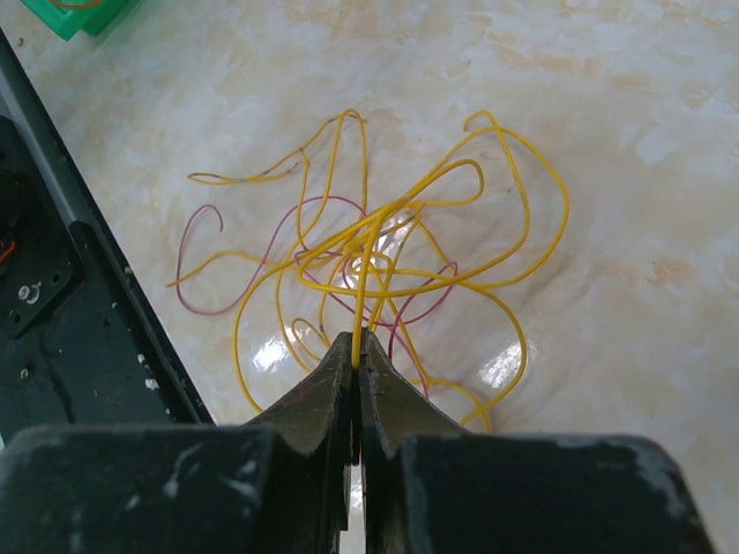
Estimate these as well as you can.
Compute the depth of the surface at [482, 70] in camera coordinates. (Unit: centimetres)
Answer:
23.2 cm
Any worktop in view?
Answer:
Yes
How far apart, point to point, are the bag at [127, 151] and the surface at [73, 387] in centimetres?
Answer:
Not in the image
